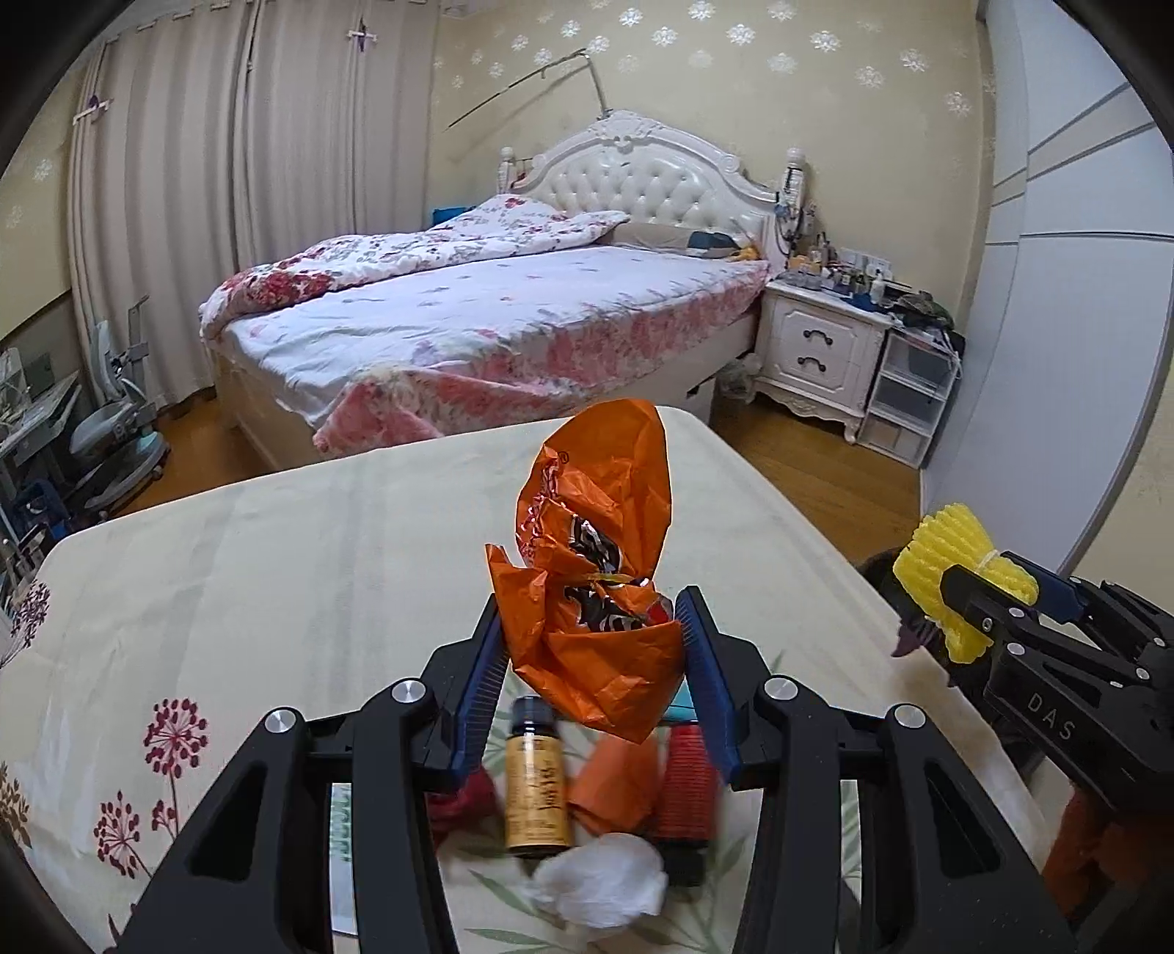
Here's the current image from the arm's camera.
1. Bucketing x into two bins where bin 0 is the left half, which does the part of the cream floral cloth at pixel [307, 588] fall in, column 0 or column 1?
column 0
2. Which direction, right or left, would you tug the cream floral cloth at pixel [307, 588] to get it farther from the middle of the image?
left
